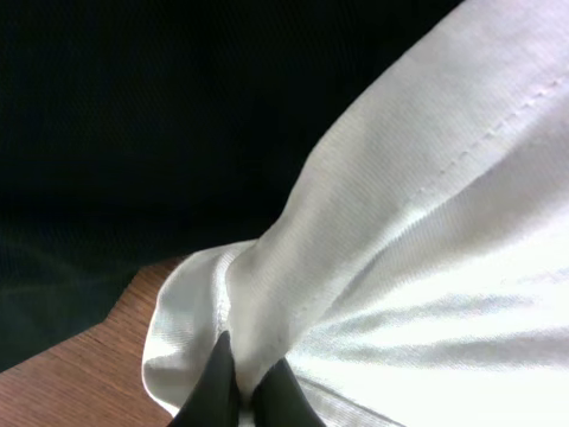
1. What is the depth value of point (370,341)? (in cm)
Point (370,341) sits about 10.1 cm away.
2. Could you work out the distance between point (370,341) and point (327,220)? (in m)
About 0.039 m apart.
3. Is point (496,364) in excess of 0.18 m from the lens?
no
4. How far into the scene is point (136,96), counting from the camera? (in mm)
Estimated at 70 mm.
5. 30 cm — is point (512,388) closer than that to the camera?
yes
